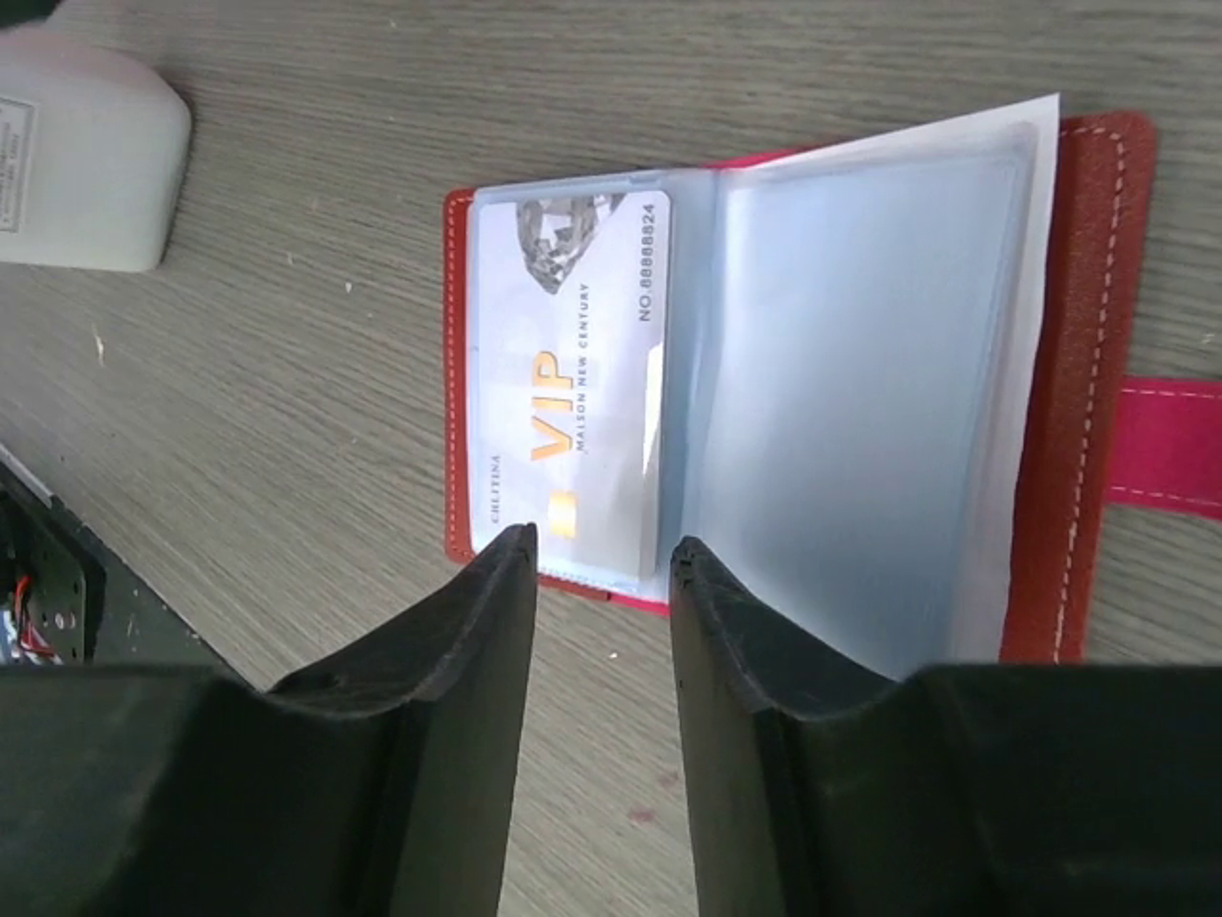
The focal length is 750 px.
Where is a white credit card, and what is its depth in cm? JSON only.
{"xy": [569, 268], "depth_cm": 17.1}
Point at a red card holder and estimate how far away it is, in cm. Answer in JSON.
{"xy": [1104, 161], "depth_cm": 12.0}
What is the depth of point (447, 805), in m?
0.07
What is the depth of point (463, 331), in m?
0.20
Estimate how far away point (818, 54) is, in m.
0.15
